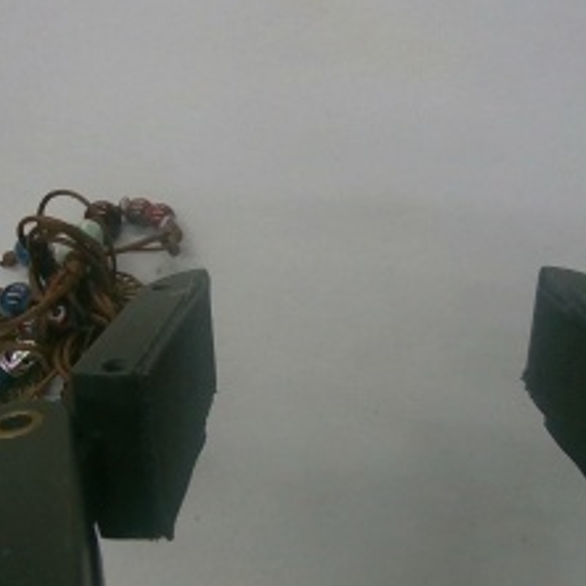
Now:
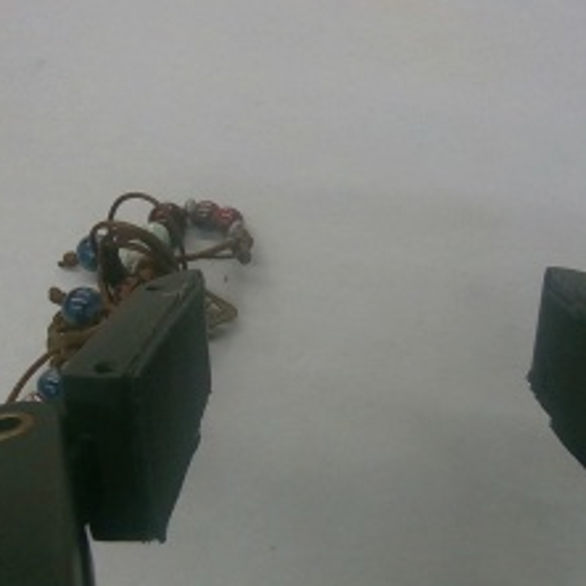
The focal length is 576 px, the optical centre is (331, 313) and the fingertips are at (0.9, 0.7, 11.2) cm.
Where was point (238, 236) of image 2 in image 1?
[168, 230]
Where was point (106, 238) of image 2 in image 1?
[33, 233]
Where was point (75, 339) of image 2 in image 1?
[7, 331]
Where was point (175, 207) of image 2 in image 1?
[109, 205]
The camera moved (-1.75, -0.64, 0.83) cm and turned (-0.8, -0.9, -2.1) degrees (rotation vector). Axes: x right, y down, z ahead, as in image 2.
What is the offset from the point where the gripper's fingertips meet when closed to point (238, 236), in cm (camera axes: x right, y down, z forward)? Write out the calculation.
Same point in image 1: (168, 230)
Lens distortion: small
Corrected for the turn = (168, 230) rotated by (0.8, 0.9, 2.1) degrees = (181, 216)
Parallax in x = 181 - 238 = -57 px
Pixels from centre = 181 - 331 = -150 px
Depth = (focal length * move right - pixels from centre * move ahead) / parallax = (576 * (-1.75) - (-150) * 0.83) / (-57) = (-1008 - (-124.5)) / (-57) = -883.5 / (-57) = 15.5 cm
Right of the camera = (x - centre x) * depth / focal length = (238 - 331) * 15.5 / 576 = -2.5 cm
Down from the camera = (y - centre y) * depth / focal length = (236 - 313) * 15.5 / 576 = -2.1 cm
From the fingertips = (right, down, depth) - fingertips = (-2.5, -2.1, 15.5) - (0.9, 0.7, 11.2) = (-3.4, -2.8, 4.3) cm
Between the fingers? no
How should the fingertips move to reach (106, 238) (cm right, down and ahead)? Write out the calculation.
Same point in image 1: (33, 233)
Lens distortion: small
Corrected for the turn = (33, 233) rotated by (0.8, 0.9, 2.1) degrees = (47, 215)
Parallax in x = 47 - 106 = -59 px
Pixels from centre = 47 - 331 = -284 px
Depth = (focal length * move right - pixels from centre * move ahead) / parallax = (576 * (-1.75) - (-284) * 0.83) / (-59) = (-1008 - (-235.72)) / (-59) = -772.28 / (-59) = 13.1 cm
Right of the camera = (x - centre x) * depth / focal length = (106 - 331) * 13.1 / 576 = -5.1 cm
Down from the camera = (y - centre y) * depth / focal length = (238 - 313) * 13.1 / 576 = -1.7 cm
From the fingertips = (right, down, depth) - fingertips = (-5.1, -1.7, 13.1) - (0.9, 0.7, 11.2) = (-6.0, -2.4, 1.9) cm
Between the fingers? no
